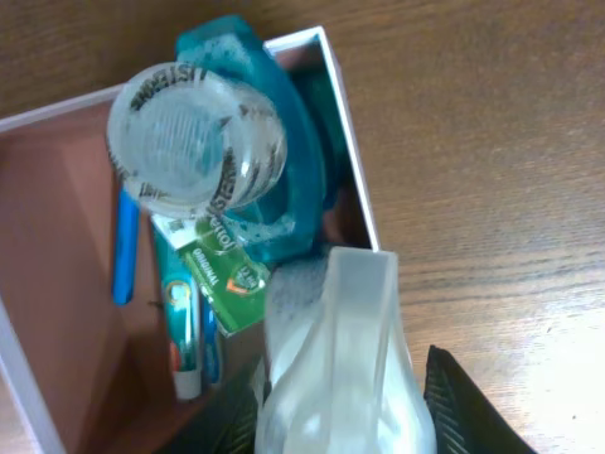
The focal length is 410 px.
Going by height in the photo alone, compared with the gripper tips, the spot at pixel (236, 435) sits lower.
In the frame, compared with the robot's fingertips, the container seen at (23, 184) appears higher.
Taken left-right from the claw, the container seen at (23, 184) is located 176 millimeters left.
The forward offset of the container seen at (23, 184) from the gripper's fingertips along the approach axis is 147 millimeters.
